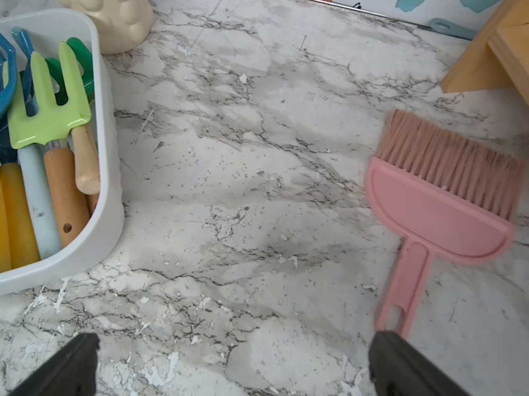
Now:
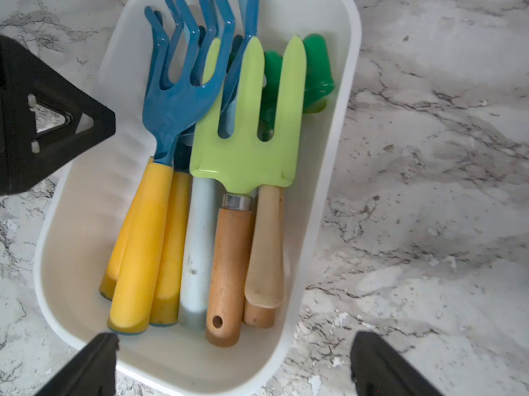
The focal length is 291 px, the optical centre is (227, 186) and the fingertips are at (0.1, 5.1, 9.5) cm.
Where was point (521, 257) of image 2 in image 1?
[342, 260]
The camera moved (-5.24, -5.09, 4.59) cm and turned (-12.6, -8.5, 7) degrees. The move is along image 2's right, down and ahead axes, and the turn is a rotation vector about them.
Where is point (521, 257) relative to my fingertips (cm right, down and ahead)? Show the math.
Match in image 1: (342, 260)
Lens distortion: small
Corrected for the turn = (342, 260) rotated by (12.6, 8.5, -7) degrees = (396, 180)
Parallax in x = 396 - 521 = -125 px
Pixels from centre = 396 - 227 = 169 px
Depth = (focal length * move right - pixels from centre * move ahead) / parallax = (291 * (-5.24) - 169 * 4.59) / (-125) = (-1524.84 - 775.71) / (-125) = -2300.55 / (-125) = 18.4 cm
Right of the camera ~ 18.7 cm
Down from the camera ~ 4.2 cm
From the fingertips = (right, down, depth) - fingertips = (18.7, 4.2, 18.4) - (0.1, 5.1, 9.5) = (18.6, -0.9, 8.9) cm
Between the fingers? no
